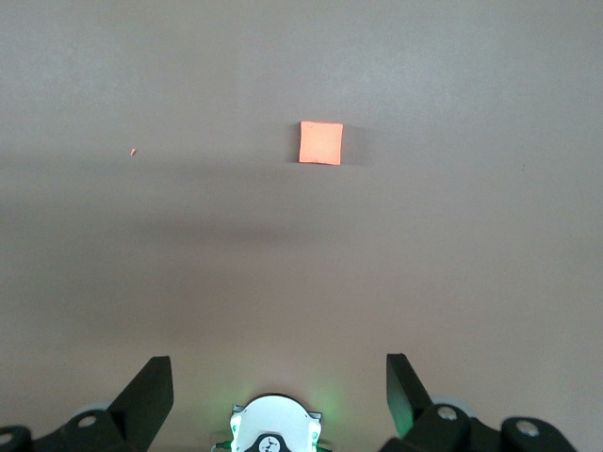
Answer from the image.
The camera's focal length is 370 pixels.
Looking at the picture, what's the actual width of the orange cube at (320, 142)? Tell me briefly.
The orange cube at (320, 142): about 60 mm.
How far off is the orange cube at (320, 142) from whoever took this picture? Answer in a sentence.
I'd say 541 mm.
